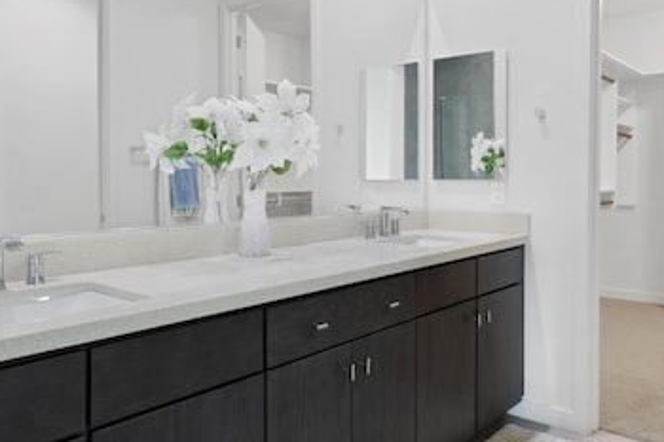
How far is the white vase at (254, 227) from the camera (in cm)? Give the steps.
Opposite edges: (254, 189), (254, 256)
Actual span ≈ 22.8 cm
Apparent span = 256 − 189 = 67 px
Focal length ≈ 600 px
Depth = focal length × actual span ÷ apparent span = 600 × 22.8 ÷ 67 = 204.2 cm
